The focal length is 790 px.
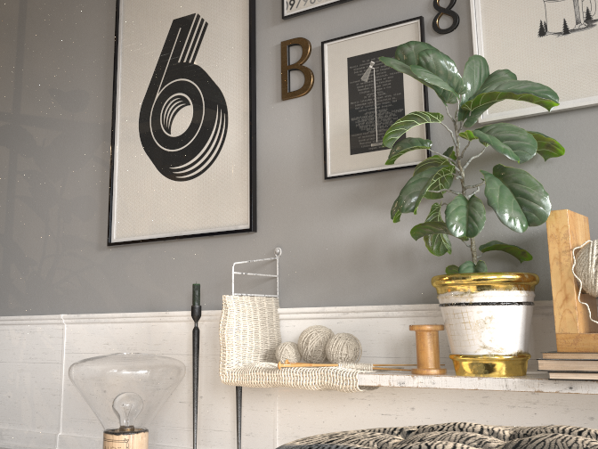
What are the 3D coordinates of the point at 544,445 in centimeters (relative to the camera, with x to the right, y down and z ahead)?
(37, 33, 124)

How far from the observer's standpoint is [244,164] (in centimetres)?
308

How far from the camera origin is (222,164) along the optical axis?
10.3 feet

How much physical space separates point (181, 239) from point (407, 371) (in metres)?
1.18

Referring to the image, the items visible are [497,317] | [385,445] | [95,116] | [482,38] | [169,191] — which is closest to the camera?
[385,445]

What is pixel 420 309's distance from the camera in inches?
102

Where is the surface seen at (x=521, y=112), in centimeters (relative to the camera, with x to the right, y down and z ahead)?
(69, -35, 246)

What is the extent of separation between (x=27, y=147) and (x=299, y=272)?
1.80 meters

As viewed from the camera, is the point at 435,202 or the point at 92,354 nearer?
the point at 435,202

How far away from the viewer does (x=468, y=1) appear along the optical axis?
2625 millimetres

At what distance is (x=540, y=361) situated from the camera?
6.85ft

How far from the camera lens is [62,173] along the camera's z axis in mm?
3746

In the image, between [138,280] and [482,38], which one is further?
[138,280]

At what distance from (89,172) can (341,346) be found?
1657 mm

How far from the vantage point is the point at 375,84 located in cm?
278

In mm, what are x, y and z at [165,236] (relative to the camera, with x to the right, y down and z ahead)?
(-558, 49, 3283)

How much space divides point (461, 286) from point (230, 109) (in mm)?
1348

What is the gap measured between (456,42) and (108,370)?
1650mm

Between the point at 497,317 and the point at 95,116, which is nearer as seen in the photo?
the point at 497,317

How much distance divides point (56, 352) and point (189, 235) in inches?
37.7

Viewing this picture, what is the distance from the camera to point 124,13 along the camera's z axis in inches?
141

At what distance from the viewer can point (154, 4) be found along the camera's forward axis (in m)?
3.48

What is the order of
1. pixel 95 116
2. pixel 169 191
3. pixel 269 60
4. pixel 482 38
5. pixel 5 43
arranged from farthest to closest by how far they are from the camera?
pixel 5 43 > pixel 95 116 > pixel 169 191 > pixel 269 60 > pixel 482 38
